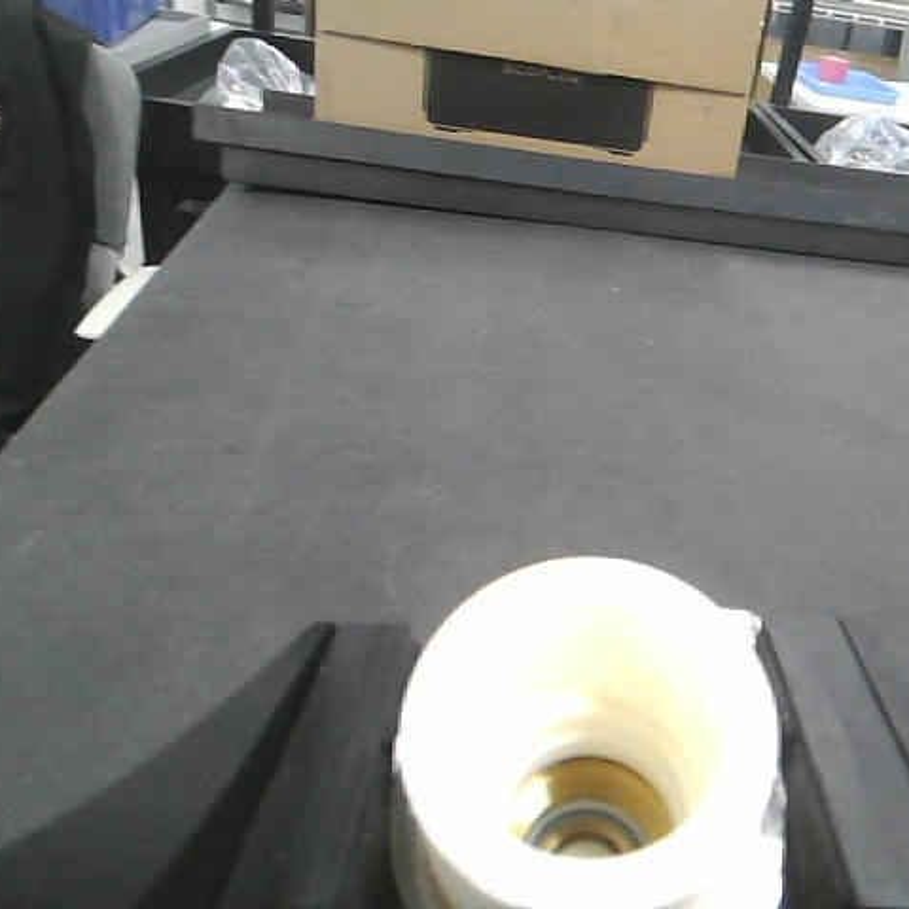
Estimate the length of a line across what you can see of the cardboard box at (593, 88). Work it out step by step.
Actual span ≈ 48.2 cm
Edge pixels: (319, 88), (750, 88)
Span in pixels = 750 − 319 = 431 px
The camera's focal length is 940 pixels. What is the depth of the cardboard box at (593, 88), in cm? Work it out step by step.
Distance from the camera = focal length × actual span / span in pixels = 940 × 48.2 / 431 = 105.1 cm
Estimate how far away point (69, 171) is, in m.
1.106
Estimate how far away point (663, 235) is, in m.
1.098
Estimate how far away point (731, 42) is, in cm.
104.8
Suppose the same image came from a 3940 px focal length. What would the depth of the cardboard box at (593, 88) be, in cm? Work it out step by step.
Distance from the camera = focal length × actual span / span in pixels = 3940 × 48.2 / 431 = 440.6 cm
